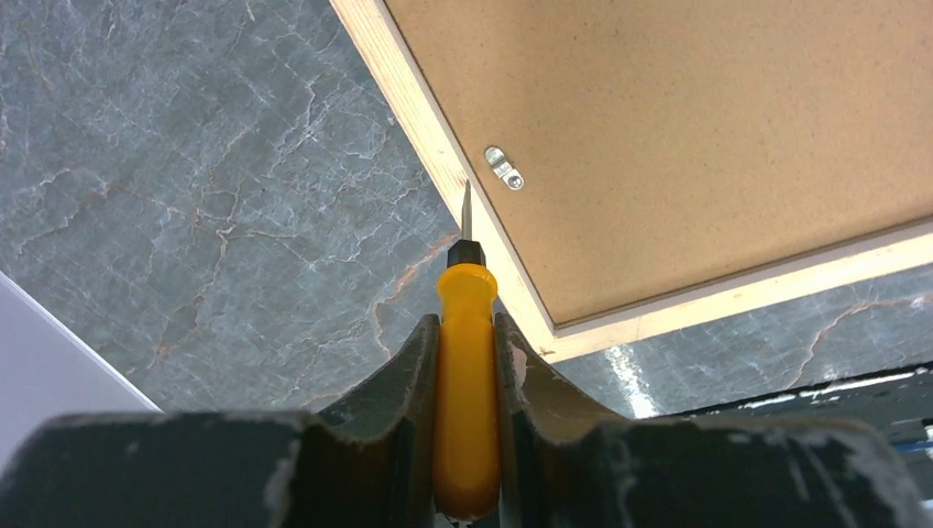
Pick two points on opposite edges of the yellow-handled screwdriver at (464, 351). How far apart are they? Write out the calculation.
Real size ≈ 1.3 cm
Edge pixels: (439, 351), (493, 351)
Size in pixels = 493 − 439 = 54 px
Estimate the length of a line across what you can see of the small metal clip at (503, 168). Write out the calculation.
Real size ≈ 2.3 cm
Edge pixels: (487, 147), (519, 188)
Size in pixels = √((519 − 487)² + (188 − 147)²) = 52 px
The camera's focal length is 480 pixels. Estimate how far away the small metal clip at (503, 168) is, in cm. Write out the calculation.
Distance from the camera = focal length × real size ÷ size in pixels = 480 × 2.3 ÷ 52 = 21.2 cm
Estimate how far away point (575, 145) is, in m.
0.201
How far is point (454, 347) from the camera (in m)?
0.120
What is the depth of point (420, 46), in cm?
18.8
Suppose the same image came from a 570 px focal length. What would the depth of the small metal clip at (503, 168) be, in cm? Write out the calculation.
Distance from the camera = focal length × real size ÷ size in pixels = 570 × 2.3 ÷ 52 = 25.2 cm
